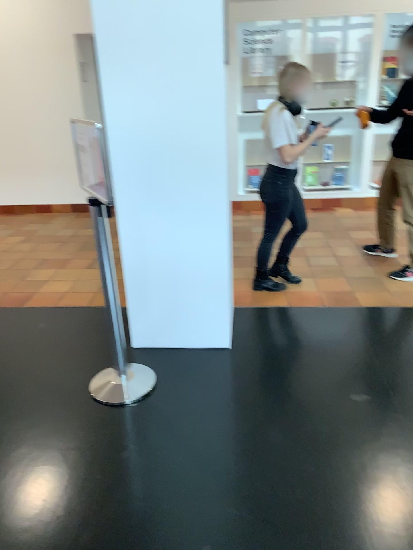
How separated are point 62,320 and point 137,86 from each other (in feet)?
5.70

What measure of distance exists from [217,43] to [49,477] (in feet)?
6.83

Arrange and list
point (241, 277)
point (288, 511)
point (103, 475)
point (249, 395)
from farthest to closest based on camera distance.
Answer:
point (241, 277) → point (249, 395) → point (103, 475) → point (288, 511)

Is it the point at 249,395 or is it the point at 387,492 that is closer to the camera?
the point at 387,492

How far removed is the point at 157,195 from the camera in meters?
2.46

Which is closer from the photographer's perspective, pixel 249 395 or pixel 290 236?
pixel 249 395

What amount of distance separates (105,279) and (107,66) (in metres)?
1.04

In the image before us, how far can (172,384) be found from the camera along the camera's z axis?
2475mm

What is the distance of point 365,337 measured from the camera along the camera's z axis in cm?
286

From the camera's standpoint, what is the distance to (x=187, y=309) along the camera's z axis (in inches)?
106

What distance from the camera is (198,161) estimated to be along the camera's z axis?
237cm

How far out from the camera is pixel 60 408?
91.4 inches

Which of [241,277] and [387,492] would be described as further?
[241,277]

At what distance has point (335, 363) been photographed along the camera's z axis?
103 inches

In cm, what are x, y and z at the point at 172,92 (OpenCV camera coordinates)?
(-17, -87, 225)

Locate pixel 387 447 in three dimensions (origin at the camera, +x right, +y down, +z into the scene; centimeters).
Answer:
(80, 78, 200)

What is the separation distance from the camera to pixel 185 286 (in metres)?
2.64

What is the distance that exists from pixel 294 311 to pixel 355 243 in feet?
5.35

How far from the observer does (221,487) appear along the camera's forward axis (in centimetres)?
182

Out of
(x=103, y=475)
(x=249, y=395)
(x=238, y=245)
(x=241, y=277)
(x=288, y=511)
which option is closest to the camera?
(x=288, y=511)

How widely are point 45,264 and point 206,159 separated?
8.30ft

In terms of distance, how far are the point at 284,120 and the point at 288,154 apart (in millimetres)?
217

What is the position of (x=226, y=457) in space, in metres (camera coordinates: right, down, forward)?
(0.09, 0.81, 1.97)
